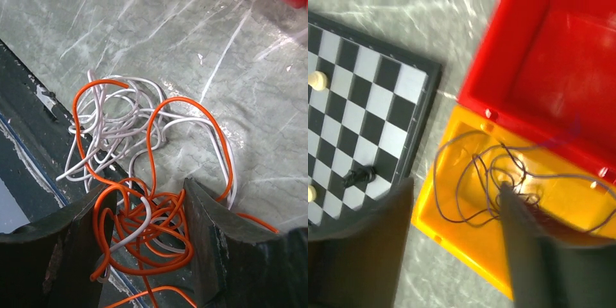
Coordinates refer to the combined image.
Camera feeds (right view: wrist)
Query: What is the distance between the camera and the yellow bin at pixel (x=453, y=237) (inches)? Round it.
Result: 9 inches
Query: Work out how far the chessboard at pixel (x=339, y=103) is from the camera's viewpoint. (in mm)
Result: 342 millimeters
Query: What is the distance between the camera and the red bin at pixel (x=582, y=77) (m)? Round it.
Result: 0.23 meters
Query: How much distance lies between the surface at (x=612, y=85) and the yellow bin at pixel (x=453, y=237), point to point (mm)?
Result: 195 millimeters
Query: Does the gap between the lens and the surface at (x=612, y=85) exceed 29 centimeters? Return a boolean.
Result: false
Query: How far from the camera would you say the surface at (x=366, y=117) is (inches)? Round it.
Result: 13 inches
